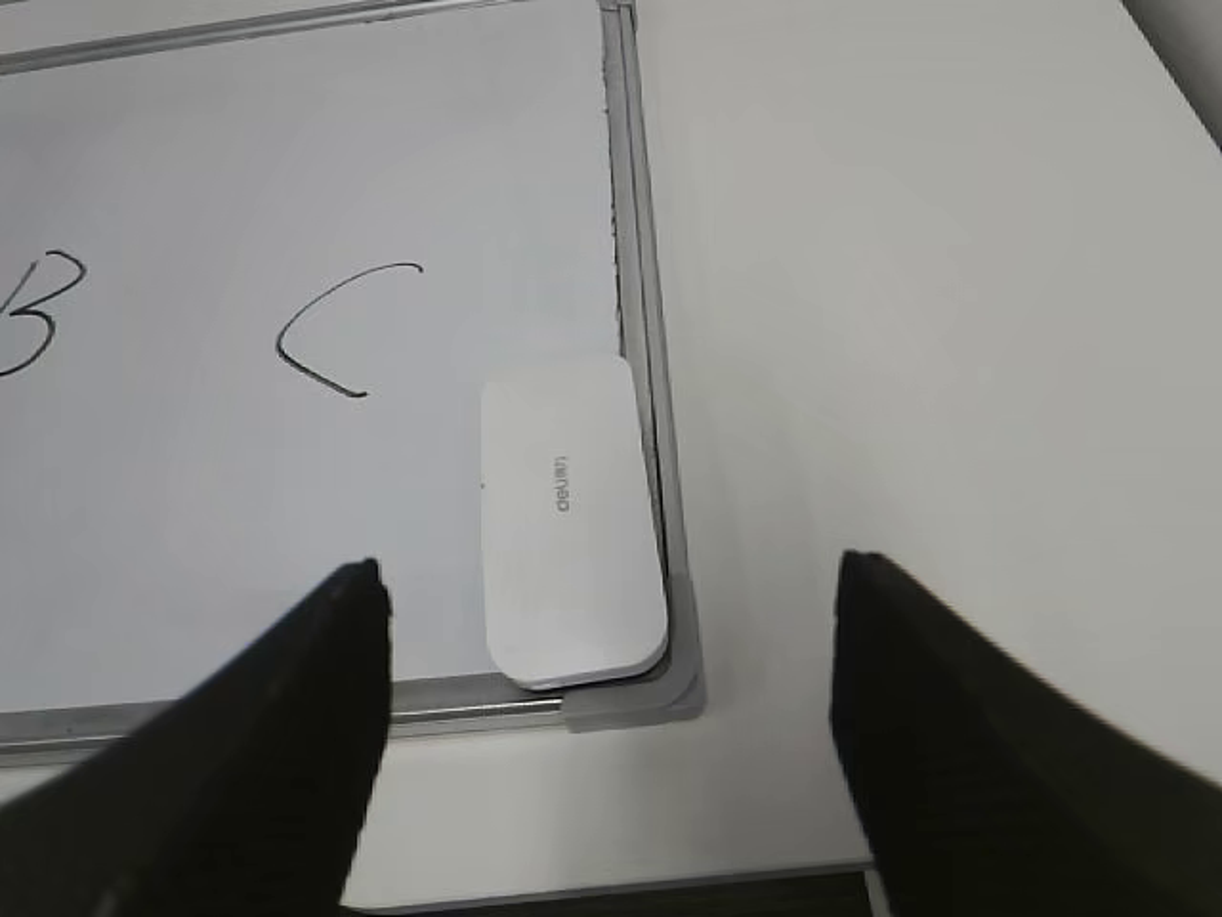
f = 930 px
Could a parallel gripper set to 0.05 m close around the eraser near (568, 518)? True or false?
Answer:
False
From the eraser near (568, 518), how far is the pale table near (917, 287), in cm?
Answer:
19.7 cm
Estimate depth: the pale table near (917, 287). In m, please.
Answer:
0.419 m
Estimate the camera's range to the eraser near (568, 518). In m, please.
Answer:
0.339 m
